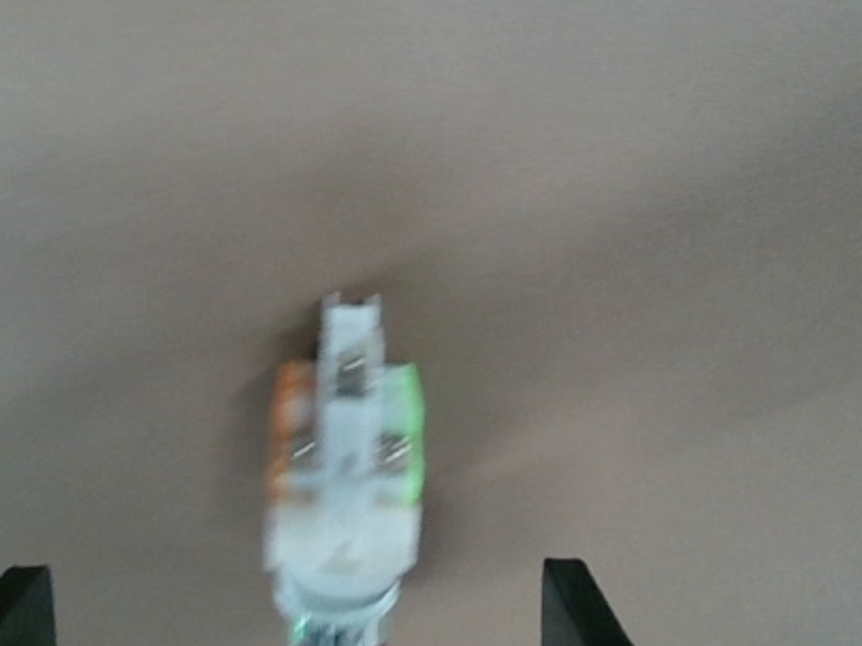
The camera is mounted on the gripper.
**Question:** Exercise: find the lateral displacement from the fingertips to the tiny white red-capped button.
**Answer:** Right by 0.8 cm.

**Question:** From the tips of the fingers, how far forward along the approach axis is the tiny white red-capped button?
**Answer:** 0.7 cm.

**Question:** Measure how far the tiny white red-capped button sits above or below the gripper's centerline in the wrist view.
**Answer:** Up by 1.5 cm.

